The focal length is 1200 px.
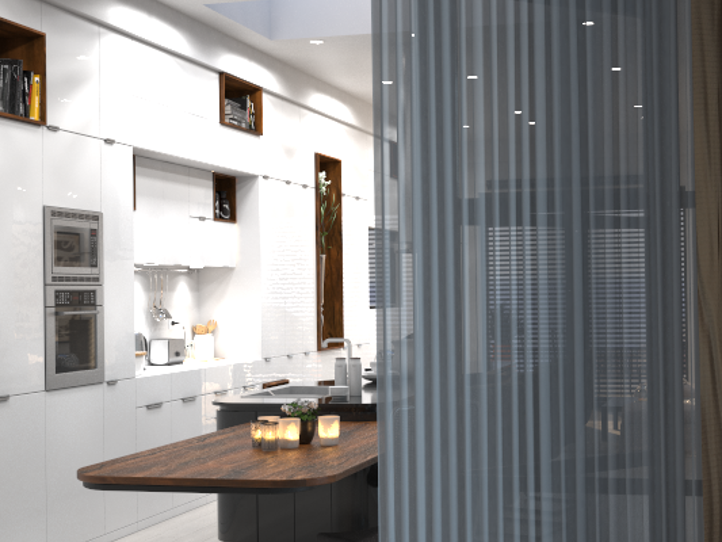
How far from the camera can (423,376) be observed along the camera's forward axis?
198 centimetres

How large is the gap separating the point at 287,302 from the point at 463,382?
8111mm

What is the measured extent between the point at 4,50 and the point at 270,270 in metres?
3.40

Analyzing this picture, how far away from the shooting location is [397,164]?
199cm

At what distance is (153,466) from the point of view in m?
4.75

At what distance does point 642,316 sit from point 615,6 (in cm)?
50

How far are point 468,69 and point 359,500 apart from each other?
14.9 ft

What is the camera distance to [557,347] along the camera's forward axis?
6.29 ft

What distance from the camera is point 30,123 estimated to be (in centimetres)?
658

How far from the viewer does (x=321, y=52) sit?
9467 mm

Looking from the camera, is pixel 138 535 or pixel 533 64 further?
pixel 138 535

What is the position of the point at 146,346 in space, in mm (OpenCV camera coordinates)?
(-1476, 522, 8474)

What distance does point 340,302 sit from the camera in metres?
11.2

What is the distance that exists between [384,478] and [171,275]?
7356 millimetres

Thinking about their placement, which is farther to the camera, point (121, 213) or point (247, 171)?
point (247, 171)

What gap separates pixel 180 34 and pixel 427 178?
6.45 meters

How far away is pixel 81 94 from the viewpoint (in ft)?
23.2

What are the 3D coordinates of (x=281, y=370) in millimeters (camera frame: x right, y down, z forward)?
(-644, 810, 9844)

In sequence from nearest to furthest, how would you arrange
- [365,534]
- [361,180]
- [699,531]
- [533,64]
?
[699,531] < [533,64] < [365,534] < [361,180]

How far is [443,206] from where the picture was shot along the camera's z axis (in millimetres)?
1992

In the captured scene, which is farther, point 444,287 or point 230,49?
point 230,49

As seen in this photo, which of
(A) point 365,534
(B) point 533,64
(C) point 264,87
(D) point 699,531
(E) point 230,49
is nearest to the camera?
(D) point 699,531

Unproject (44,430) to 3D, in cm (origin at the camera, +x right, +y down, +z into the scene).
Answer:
(-170, 86, 663)
